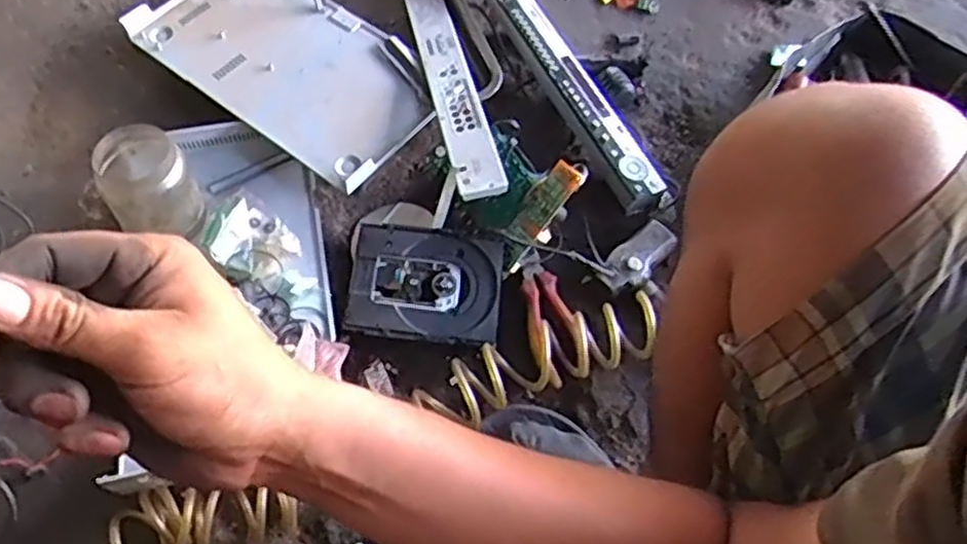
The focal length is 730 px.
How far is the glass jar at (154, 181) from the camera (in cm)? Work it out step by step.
Edge pixels: (148, 124), (148, 232)
True size ≈ 12.8 cm
Size in the image = 232 - 124 = 108 px
Distance from the camera = focal length × true size / size in the image = 730 × 12.8 / 108 = 86.5 cm
